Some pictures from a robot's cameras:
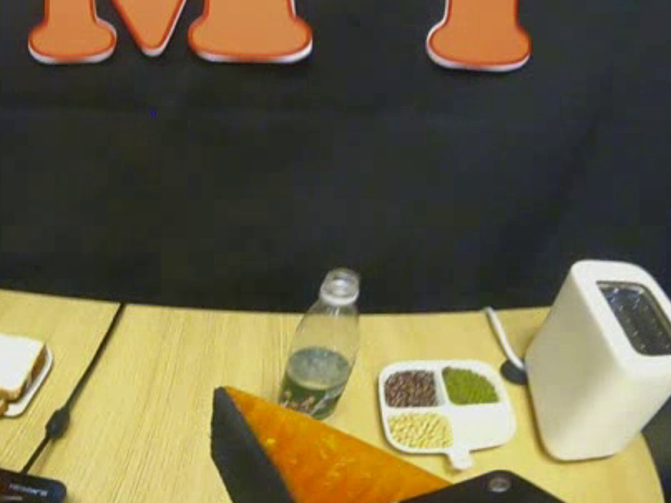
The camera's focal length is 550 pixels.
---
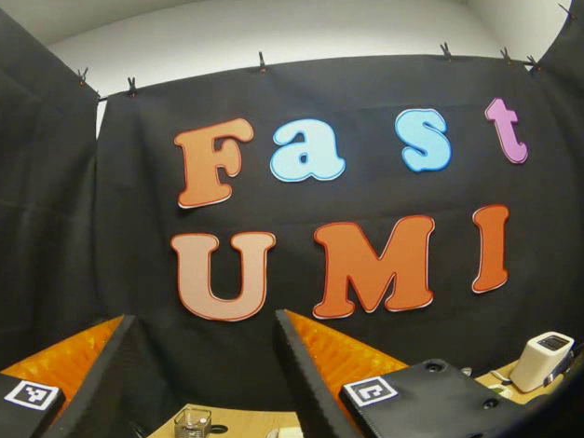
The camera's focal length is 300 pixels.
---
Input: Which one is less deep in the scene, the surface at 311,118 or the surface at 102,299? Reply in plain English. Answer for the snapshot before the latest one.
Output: Should be the surface at 311,118.
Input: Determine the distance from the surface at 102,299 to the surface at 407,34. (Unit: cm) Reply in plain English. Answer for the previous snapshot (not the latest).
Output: approx 51.0cm
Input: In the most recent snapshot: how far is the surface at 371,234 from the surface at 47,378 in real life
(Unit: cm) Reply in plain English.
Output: ~76.2cm
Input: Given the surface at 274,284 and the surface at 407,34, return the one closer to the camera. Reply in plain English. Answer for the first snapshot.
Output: The surface at 407,34.
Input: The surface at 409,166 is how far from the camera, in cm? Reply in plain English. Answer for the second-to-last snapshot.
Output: The camera is 59.6cm from the surface at 409,166.
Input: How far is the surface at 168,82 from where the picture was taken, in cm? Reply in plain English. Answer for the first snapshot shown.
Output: 50.5cm from the camera.
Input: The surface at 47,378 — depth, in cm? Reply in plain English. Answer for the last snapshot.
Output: 6.6cm, roughly.
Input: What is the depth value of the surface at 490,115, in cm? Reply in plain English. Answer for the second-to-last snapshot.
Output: The surface at 490,115 sits about 57.3cm away.
